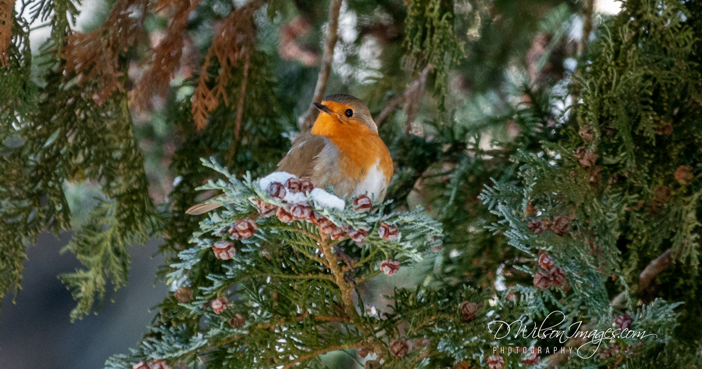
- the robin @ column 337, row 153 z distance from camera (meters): 0.375
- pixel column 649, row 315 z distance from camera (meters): 0.307
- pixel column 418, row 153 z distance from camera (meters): 0.426
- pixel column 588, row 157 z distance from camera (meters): 0.317
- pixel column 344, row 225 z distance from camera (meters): 0.283
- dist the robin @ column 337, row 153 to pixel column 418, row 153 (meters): 0.069
